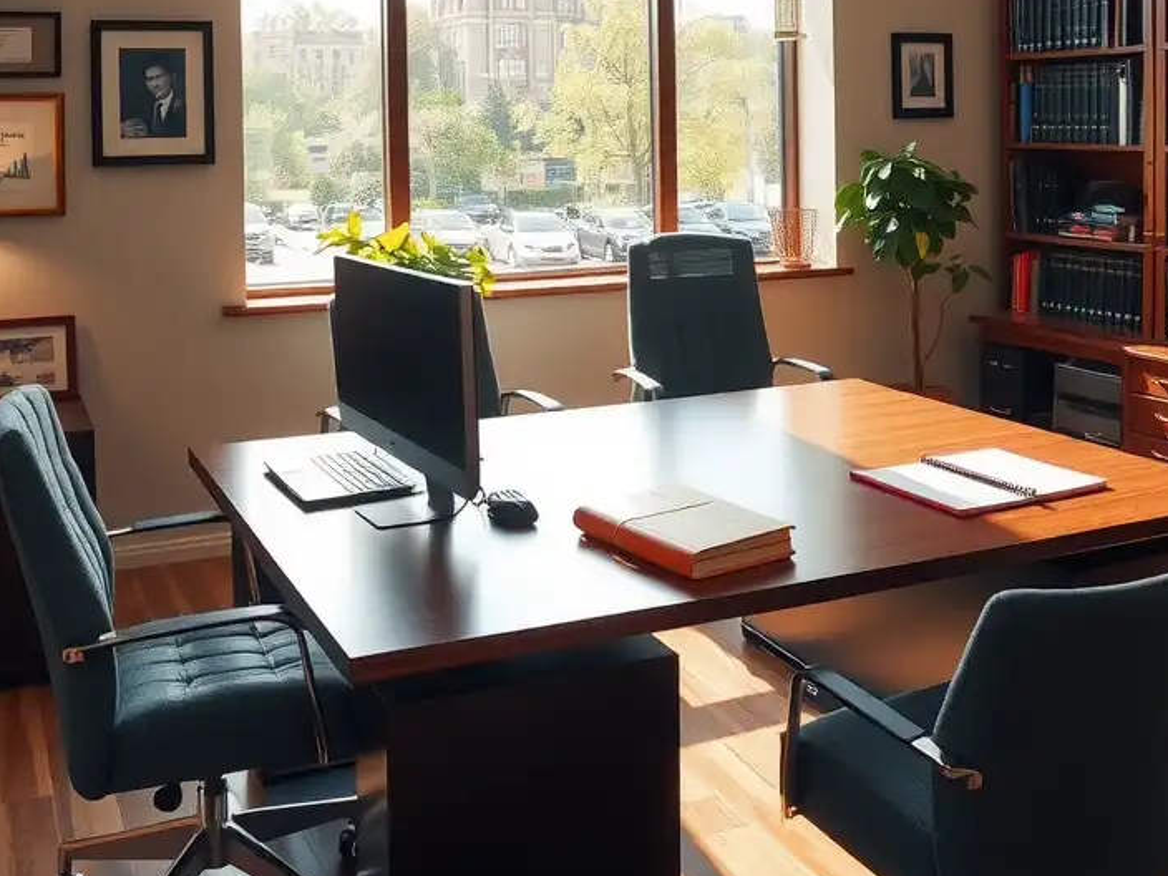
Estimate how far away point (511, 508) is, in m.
2.787
